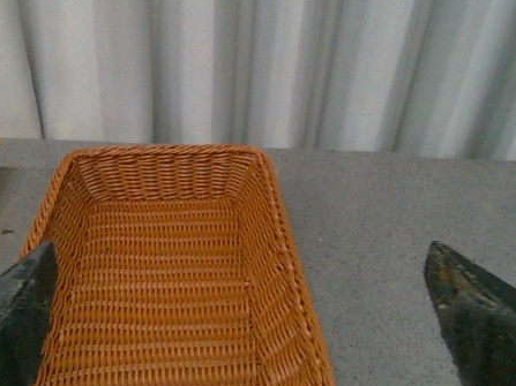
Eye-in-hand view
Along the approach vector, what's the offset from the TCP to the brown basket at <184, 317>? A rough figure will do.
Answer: ~20 centimeters
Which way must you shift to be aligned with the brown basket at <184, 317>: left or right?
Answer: Left
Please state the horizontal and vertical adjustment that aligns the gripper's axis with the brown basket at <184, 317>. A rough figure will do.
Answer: Left by 2 centimeters, down by 26 centimeters
